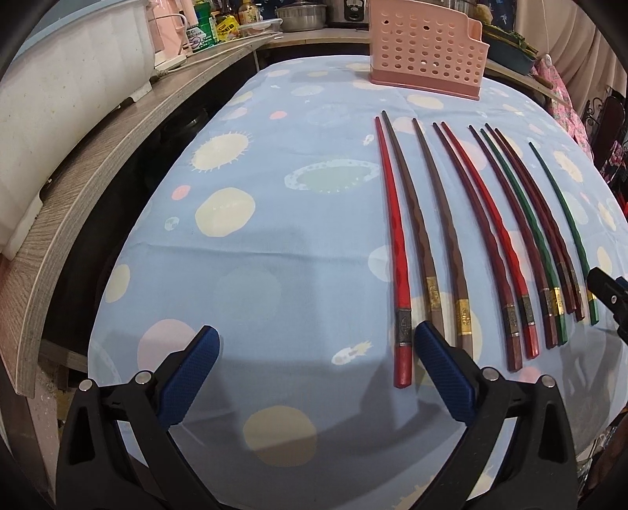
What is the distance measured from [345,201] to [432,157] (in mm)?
97

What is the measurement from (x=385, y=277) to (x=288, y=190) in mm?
93

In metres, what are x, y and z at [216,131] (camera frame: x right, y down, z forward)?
(-0.115, -0.144, 0.239)

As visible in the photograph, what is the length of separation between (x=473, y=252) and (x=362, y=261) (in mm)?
74

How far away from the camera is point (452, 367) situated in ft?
0.235

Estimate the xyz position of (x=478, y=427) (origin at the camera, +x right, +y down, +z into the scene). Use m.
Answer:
(0.044, 0.047, 0.041)

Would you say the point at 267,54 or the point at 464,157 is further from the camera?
the point at 267,54

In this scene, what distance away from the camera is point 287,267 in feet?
0.451

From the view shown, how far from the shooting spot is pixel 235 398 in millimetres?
100

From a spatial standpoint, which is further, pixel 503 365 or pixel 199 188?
pixel 199 188

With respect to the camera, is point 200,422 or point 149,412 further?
point 200,422

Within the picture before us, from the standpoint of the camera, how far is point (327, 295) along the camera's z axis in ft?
0.415

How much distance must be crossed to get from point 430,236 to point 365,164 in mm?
79

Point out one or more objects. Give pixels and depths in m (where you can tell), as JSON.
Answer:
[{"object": "pink perforated holder", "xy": [426, 47]}, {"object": "blue dotted tablecloth", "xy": [255, 255], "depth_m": 0.143}]

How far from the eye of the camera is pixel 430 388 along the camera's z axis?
9.5 cm

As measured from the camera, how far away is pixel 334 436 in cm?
8.8

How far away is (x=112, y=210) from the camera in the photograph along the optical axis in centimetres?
38.3

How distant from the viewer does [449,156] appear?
18.0 centimetres
